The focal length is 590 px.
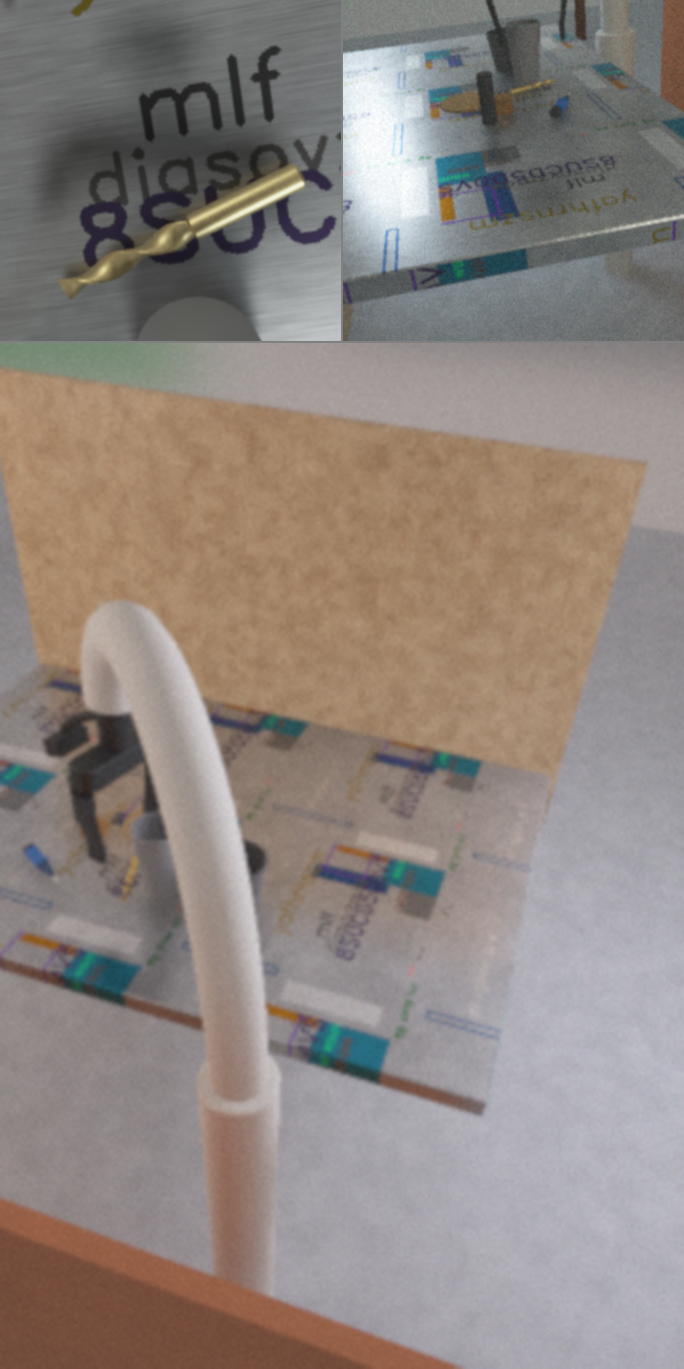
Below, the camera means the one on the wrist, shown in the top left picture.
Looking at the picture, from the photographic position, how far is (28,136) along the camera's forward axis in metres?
0.200

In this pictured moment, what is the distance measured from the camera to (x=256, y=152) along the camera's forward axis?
0.668 feet

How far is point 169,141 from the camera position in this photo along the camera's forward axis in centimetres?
20.2

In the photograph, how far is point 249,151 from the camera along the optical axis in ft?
0.668

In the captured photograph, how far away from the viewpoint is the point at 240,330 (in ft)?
0.629

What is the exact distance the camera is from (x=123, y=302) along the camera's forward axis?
214mm

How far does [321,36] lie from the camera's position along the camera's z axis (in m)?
0.196
